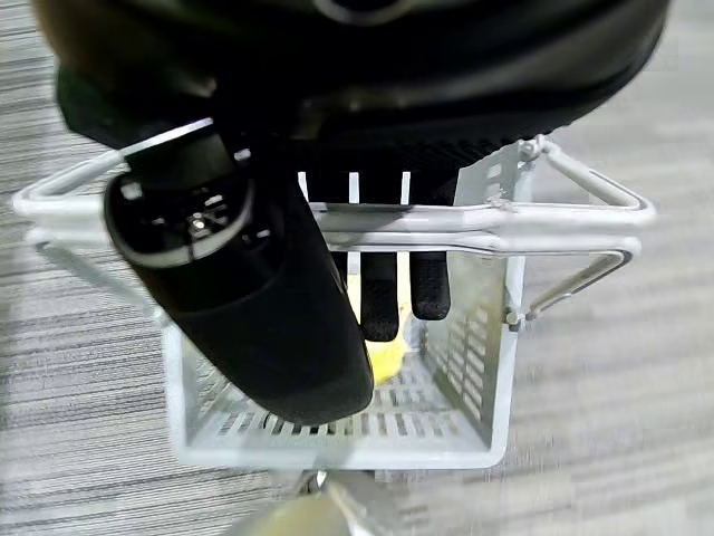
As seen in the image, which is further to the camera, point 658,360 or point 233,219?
point 658,360

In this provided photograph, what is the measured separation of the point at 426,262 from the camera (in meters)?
0.129

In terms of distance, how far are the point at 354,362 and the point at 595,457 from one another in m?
0.728

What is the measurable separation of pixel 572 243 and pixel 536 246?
13 millimetres

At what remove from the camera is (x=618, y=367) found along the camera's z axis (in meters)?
0.625

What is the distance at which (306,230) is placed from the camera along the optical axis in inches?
2.48

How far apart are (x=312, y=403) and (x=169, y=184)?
0.217 ft

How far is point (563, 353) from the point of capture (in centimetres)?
61.8

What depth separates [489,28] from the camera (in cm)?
4.2

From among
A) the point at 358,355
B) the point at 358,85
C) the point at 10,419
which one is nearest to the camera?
the point at 358,85

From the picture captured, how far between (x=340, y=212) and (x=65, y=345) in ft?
2.316

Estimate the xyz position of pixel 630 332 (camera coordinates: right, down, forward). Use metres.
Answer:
(0.519, 0.101, 0.635)

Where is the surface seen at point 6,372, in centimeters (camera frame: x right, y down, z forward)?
(-59.9, 16.0, 56.7)

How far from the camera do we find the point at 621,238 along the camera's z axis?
0.108 meters

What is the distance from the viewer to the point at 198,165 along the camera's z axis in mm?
52

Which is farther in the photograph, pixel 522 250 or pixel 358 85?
pixel 522 250

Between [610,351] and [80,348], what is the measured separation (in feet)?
3.121

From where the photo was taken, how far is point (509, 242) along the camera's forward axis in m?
0.103

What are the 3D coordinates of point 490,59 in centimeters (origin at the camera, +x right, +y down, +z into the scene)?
(1.8, -2.9, 4.5)

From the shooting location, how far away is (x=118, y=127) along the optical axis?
2.00 inches

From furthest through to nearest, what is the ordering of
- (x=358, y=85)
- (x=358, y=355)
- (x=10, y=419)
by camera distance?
(x=10, y=419) → (x=358, y=355) → (x=358, y=85)

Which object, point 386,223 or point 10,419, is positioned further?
point 10,419
